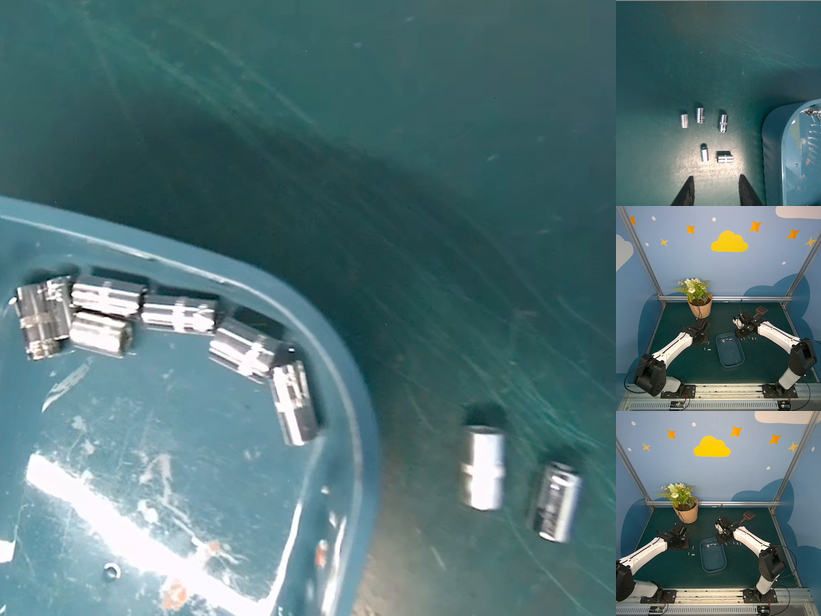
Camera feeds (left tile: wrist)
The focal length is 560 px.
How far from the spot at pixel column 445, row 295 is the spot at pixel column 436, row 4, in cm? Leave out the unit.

8.9

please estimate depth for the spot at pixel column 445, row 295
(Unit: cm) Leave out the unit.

19.9

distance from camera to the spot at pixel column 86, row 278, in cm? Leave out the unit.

20.1

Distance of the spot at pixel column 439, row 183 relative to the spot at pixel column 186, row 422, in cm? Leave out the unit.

11.6

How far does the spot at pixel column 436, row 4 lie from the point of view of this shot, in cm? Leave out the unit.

20.3

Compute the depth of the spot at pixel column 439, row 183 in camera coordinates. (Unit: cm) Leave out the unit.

20.0

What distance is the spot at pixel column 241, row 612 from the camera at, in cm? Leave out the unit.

19.7

